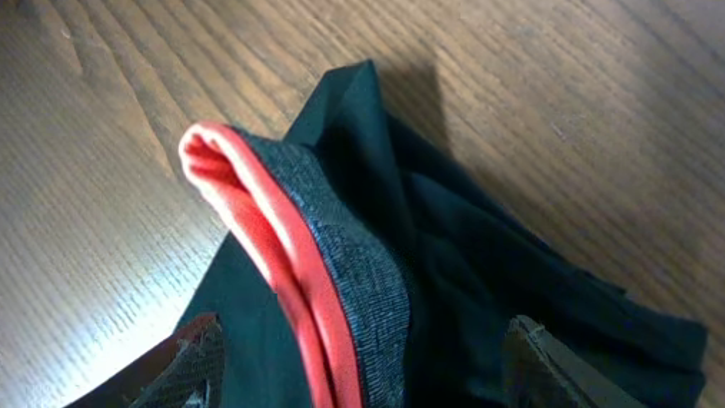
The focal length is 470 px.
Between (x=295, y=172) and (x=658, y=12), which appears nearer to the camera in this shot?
(x=295, y=172)

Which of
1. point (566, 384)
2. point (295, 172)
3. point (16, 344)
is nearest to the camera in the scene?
point (566, 384)

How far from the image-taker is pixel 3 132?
23.4 cm

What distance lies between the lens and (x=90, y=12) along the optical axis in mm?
237

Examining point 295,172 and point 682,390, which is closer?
point 295,172

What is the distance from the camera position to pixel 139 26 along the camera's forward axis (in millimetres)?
233

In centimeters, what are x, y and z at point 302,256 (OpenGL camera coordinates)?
(-1.5, -1.3, -11.5)

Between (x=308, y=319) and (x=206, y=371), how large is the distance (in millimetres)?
32

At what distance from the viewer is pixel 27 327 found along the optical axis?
0.725 ft

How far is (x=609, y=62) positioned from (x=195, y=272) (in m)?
0.212

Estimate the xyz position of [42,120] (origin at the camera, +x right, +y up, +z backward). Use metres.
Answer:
(-0.163, 0.042, -0.233)

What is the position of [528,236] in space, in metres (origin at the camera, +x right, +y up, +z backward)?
(0.068, -0.013, -0.191)

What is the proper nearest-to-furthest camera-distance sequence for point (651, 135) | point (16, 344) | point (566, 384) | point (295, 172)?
point (566, 384) → point (295, 172) → point (651, 135) → point (16, 344)

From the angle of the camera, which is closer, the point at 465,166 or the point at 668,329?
the point at 668,329

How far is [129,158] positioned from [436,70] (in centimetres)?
15.4

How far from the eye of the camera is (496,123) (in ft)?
0.682

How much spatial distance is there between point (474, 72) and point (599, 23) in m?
0.062

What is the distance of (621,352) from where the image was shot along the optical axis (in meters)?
0.172

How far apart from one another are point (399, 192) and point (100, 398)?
0.121 meters

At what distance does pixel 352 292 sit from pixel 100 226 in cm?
16.2

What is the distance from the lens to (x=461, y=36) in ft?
0.703

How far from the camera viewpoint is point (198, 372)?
8.3 centimetres

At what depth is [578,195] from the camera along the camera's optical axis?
20.0 centimetres
